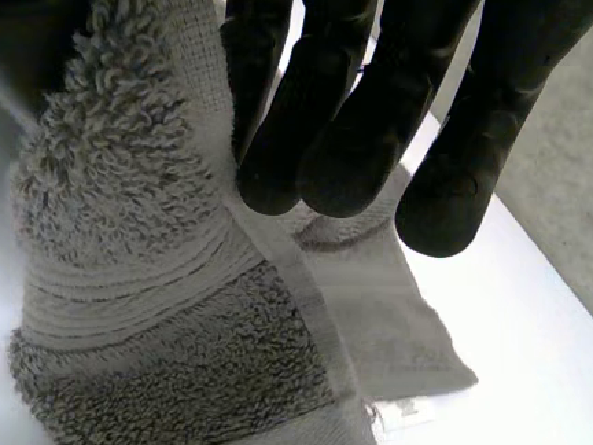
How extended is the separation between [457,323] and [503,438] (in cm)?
9.3

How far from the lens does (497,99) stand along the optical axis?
118 millimetres

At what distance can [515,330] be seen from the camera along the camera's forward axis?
1.579ft

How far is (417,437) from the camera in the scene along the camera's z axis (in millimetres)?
321

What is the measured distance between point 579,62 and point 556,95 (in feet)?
0.123

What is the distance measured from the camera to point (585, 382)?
1.630ft

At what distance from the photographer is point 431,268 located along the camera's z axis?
464 millimetres

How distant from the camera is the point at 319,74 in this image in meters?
0.134

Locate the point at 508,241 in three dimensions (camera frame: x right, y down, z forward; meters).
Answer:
(0.227, 0.021, 0.592)

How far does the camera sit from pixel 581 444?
429 millimetres

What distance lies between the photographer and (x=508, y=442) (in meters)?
0.373

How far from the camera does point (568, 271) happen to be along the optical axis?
609 mm

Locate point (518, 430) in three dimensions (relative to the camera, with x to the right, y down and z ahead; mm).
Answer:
(161, 151, 389)

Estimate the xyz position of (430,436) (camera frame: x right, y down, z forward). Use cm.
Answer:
(8.2, 13.2, 32.9)
